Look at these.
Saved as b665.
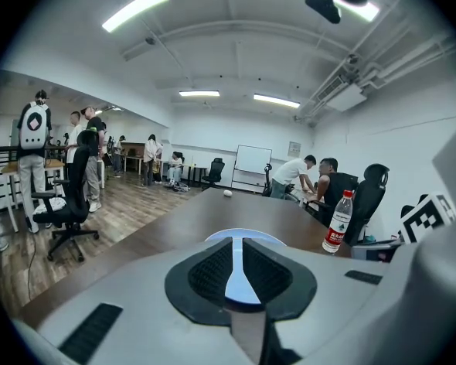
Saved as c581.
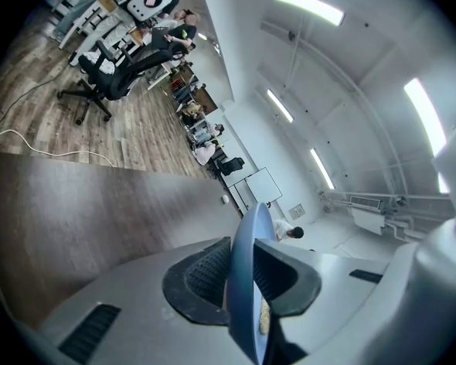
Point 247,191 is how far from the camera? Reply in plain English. I'd say 408 cm.
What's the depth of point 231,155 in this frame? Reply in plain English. I'd say 432 cm.
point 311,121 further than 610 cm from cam No.
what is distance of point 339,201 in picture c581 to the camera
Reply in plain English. 259 cm or so.
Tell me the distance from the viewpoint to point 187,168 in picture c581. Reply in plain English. Looks like 242 cm.
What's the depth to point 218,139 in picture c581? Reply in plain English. Looks like 444 cm.
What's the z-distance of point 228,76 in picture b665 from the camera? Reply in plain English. 253 cm from the camera.
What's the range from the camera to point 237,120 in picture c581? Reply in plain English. I'd say 430 cm.
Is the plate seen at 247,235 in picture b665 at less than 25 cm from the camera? No.
